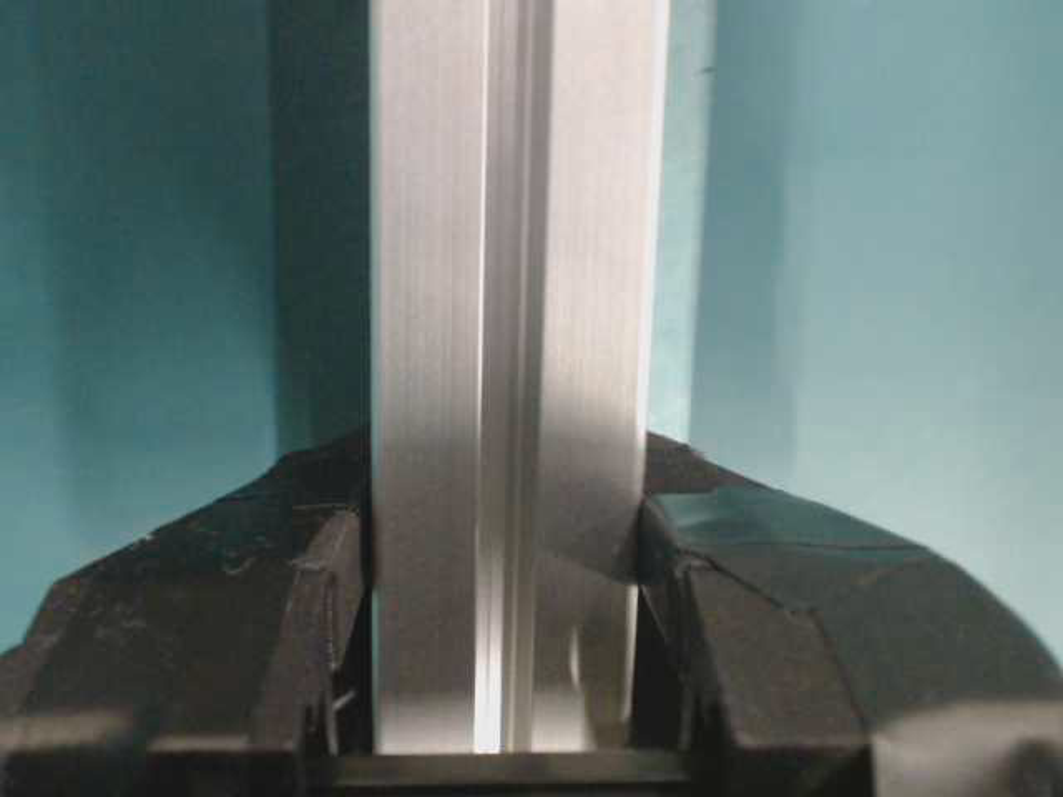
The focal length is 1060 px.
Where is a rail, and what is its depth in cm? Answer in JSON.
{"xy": [509, 334], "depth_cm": 11.3}
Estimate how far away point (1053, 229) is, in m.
0.15
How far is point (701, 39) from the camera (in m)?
0.14
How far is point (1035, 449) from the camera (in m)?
0.16
